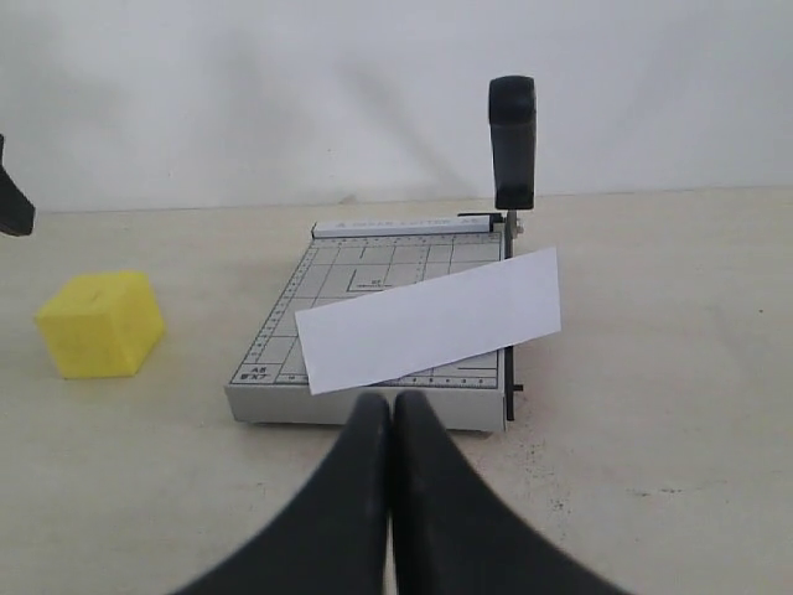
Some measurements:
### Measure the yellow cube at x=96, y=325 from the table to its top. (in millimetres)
Approx. 61 mm.

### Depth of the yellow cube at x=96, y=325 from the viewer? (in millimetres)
Approx. 454 mm.

